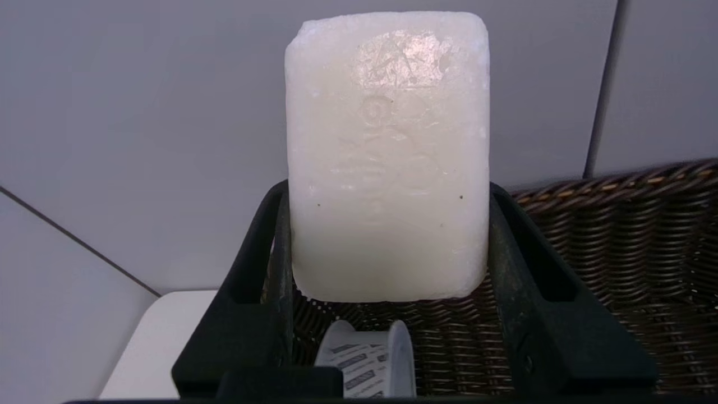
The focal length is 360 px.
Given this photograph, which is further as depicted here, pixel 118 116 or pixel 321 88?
pixel 118 116

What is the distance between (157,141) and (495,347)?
259 millimetres

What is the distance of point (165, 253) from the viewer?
33.1 centimetres

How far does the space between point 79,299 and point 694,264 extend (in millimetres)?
468

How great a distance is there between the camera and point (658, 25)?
0.144 metres

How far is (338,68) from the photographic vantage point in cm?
9.2

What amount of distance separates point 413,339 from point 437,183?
0.665 feet

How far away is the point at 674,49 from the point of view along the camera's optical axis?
0.149 m

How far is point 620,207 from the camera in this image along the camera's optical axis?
7.55 inches

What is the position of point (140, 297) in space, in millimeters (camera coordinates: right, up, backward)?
(-229, -105, -383)

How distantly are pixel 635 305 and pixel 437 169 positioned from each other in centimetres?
22.7

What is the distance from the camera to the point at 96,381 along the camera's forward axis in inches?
13.07

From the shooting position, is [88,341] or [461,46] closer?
[461,46]

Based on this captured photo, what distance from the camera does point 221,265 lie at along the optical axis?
334 mm

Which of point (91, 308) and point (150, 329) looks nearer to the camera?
point (91, 308)

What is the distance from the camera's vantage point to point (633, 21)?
0.470 ft

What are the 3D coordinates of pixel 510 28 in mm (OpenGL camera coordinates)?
(65, 72, -151)
